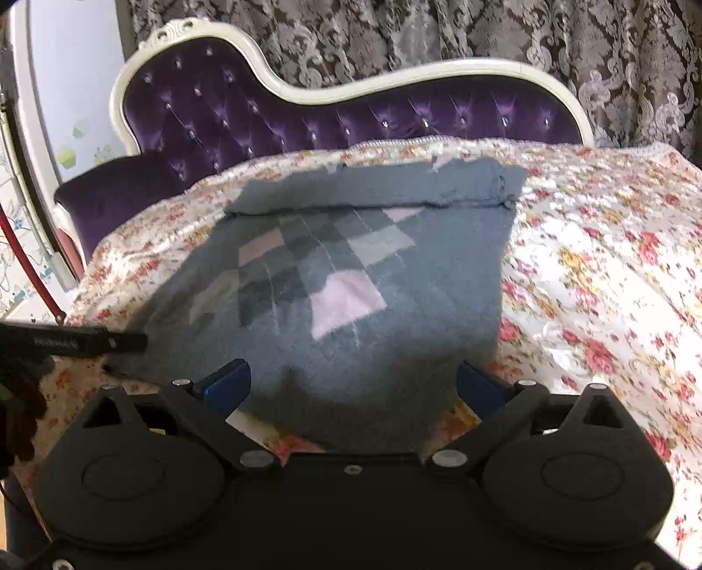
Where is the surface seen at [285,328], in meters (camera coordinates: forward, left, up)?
(0.215, 0.048, -0.027)

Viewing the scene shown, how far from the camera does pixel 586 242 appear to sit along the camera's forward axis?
264mm

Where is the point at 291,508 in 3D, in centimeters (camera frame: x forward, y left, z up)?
(4.4, 1.1, -3.6)

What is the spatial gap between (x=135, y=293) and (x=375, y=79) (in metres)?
0.678

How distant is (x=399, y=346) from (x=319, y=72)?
0.788m

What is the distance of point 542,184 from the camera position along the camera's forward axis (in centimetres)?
37.8

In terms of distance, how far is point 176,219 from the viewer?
0.535 metres

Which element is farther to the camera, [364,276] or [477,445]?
[364,276]

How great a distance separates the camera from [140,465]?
46mm

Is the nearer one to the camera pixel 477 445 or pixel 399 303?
pixel 477 445

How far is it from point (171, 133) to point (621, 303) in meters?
1.008

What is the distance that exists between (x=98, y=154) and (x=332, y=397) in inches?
41.34

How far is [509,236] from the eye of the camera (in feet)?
0.940

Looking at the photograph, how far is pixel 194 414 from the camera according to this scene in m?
0.069

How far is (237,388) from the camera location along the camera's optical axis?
0.370ft

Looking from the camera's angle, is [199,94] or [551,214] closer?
[551,214]

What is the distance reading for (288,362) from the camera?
190 millimetres
